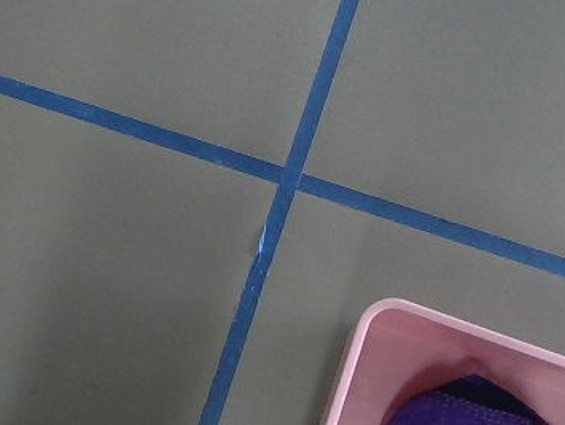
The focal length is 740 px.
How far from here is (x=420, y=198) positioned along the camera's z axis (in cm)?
40.6

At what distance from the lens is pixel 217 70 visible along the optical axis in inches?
16.27

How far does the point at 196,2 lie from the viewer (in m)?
0.42

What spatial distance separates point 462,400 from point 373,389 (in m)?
0.05

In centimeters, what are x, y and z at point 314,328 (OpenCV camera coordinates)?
(1.7, 6.2, 39.6)

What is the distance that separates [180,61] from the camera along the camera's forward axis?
41.4 centimetres

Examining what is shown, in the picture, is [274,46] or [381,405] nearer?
[381,405]

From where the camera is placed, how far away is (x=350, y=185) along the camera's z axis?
406 millimetres

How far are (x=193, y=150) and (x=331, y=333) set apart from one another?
0.12 m

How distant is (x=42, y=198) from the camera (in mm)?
403

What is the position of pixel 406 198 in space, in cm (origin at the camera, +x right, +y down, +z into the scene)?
(6.9, -0.8, 40.6)

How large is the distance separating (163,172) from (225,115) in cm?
4.7

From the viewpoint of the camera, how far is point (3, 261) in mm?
398

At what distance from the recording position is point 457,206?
1.330 ft

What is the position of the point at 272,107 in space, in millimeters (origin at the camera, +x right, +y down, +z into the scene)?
(-5, -59, 411)

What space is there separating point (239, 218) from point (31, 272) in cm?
11.6

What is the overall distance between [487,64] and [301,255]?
152 mm

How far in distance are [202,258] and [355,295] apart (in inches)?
3.35

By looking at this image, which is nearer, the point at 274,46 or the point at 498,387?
the point at 498,387

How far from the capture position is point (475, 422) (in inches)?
14.40
